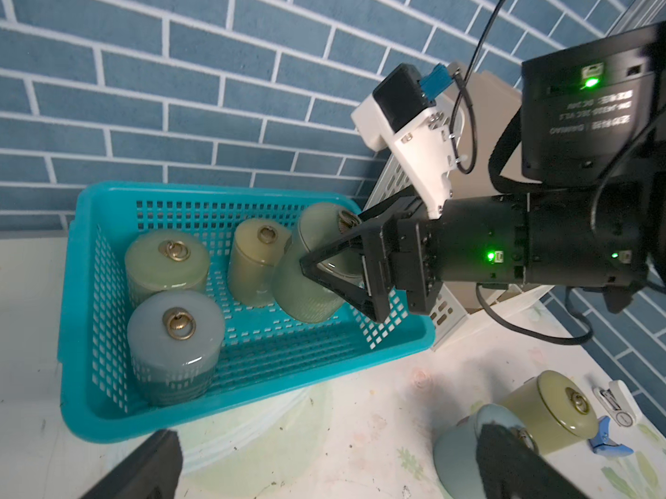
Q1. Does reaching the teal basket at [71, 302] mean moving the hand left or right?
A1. Left.

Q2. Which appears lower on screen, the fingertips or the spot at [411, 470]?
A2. The spot at [411, 470].

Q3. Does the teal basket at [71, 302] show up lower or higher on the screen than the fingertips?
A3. Higher.

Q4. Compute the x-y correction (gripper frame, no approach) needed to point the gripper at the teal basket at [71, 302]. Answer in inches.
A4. Left by 8.1 in and down by 2.3 in.

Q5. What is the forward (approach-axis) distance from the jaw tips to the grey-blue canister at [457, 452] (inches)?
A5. 6.0 in.

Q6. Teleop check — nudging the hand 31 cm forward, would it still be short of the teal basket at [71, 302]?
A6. No.

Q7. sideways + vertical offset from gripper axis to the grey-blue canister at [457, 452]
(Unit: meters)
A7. Right by 0.143 m and down by 0.252 m.

